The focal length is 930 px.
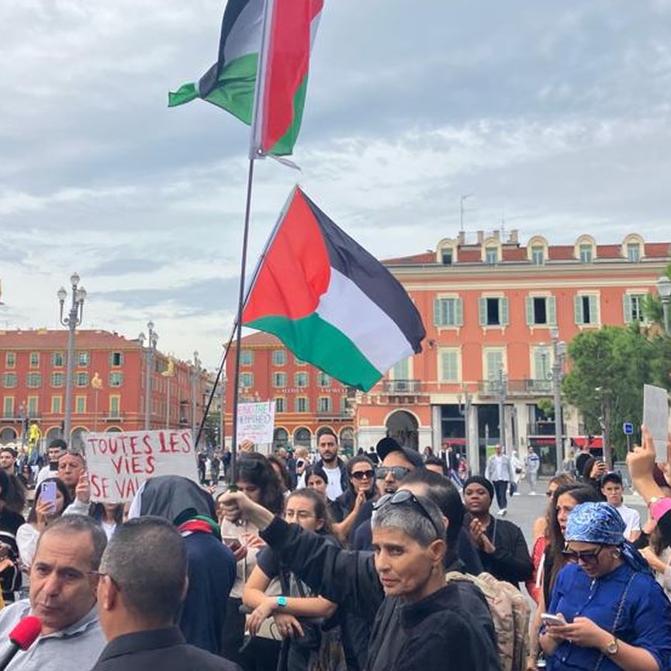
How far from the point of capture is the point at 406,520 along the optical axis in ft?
10.5

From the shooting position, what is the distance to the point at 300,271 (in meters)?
6.88

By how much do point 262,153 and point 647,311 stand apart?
1153 inches

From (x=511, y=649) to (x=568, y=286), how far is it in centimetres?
5731

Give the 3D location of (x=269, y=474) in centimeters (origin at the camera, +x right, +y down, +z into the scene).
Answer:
(-41, 86, 582)

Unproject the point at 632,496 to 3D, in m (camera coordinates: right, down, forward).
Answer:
(9.73, 5.28, 30.99)

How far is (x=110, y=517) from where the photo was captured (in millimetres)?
6126

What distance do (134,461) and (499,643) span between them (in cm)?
231

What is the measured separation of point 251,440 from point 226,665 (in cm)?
1223

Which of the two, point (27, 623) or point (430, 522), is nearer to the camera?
point (27, 623)

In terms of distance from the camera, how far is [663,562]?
219 inches

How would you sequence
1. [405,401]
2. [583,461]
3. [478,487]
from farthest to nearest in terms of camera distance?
1. [405,401]
2. [583,461]
3. [478,487]

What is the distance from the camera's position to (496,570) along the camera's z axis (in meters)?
6.12

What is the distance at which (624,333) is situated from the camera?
43243 millimetres

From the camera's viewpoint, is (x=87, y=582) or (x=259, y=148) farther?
(x=259, y=148)

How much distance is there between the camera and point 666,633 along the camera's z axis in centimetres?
392

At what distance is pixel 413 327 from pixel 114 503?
9.28 ft

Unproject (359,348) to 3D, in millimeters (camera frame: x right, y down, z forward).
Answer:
(186, 101, 7242)

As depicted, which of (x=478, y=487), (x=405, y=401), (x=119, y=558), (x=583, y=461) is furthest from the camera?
(x=405, y=401)

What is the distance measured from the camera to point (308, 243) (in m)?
6.92

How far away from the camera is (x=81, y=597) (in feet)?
10.0

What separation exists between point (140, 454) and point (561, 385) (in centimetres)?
4586

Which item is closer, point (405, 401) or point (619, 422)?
point (619, 422)
